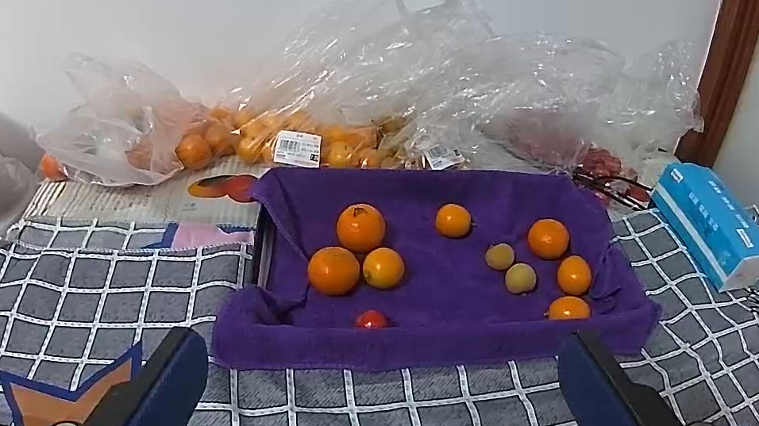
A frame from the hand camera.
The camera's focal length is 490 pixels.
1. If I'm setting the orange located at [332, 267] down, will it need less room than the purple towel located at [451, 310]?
Yes.
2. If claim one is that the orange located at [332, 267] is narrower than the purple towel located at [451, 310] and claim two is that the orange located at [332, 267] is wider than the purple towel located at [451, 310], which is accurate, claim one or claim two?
Claim one.
